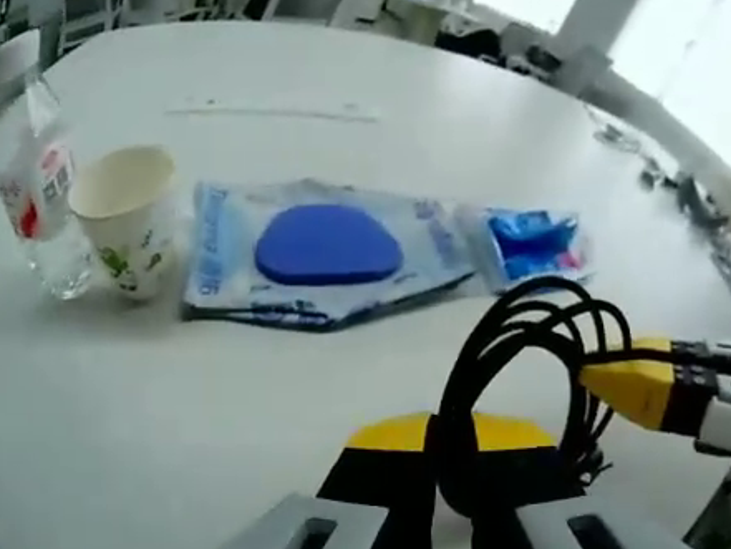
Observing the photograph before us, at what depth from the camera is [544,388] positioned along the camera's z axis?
22.7 centimetres

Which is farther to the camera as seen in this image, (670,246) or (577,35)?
(577,35)

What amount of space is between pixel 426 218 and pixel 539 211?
0.164 meters

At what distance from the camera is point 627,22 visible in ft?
4.974

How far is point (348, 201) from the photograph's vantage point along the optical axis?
0.295 meters

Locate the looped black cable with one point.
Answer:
[513,354]

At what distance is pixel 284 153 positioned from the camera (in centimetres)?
34.8

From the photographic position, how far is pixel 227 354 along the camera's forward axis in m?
0.202

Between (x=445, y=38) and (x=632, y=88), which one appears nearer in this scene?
(x=632, y=88)

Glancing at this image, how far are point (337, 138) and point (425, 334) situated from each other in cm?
25.8

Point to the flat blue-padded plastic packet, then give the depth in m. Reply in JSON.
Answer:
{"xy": [325, 251], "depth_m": 0.255}

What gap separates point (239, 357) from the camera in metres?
0.203

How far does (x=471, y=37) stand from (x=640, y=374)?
2.638m

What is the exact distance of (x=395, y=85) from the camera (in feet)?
1.829

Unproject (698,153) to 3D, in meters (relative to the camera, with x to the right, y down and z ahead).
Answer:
(1.940, -0.739, 1.291)

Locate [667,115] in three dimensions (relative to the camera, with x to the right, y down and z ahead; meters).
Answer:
(1.856, -1.036, 1.442)

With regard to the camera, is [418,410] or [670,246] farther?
[670,246]

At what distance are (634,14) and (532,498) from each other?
9.790 feet

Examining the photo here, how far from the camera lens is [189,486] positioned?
14.6 cm
